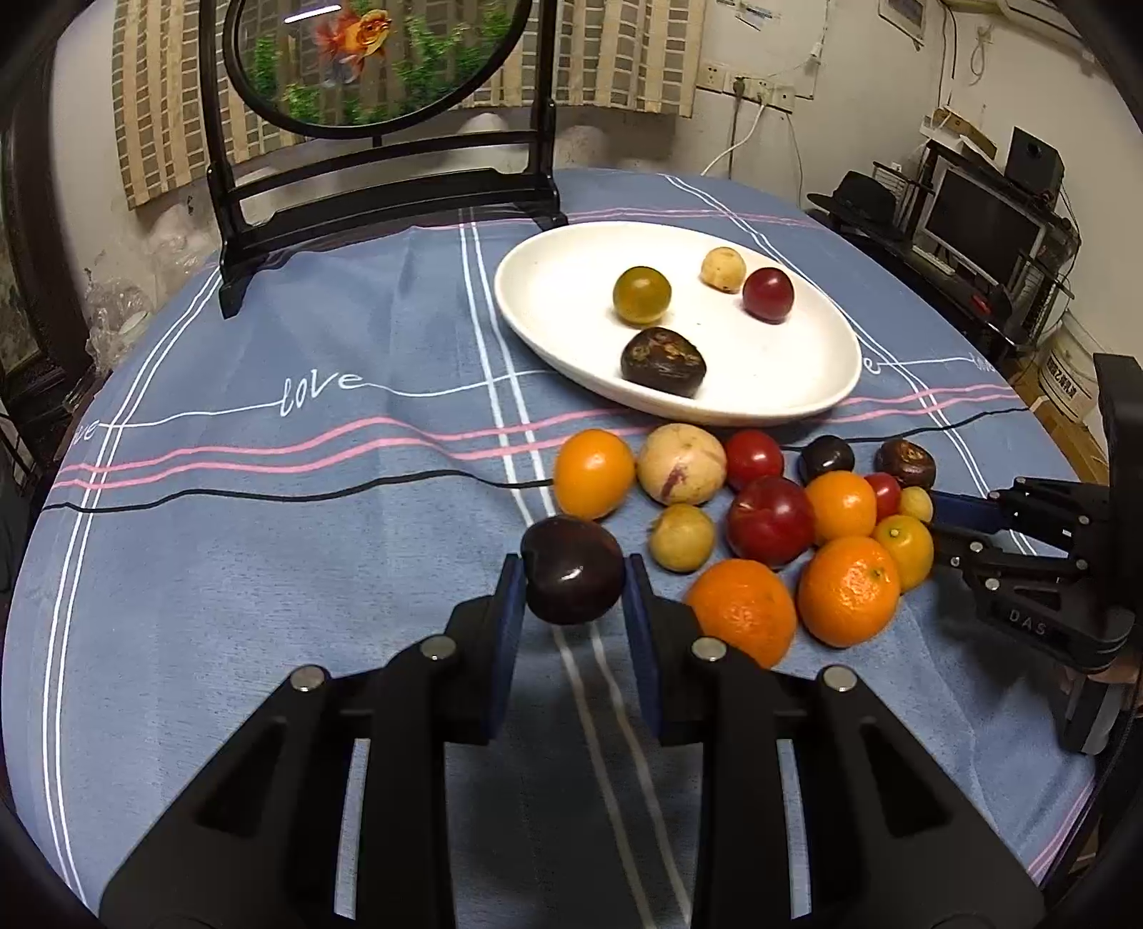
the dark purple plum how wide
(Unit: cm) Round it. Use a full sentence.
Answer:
The dark purple plum is roughly 3 cm across.
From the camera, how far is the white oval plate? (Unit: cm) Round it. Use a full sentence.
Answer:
The camera sees the white oval plate at a depth of 31 cm.
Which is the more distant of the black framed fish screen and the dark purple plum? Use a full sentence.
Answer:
Comparing how far the black framed fish screen and the dark purple plum are from the camera, the farther is the black framed fish screen.
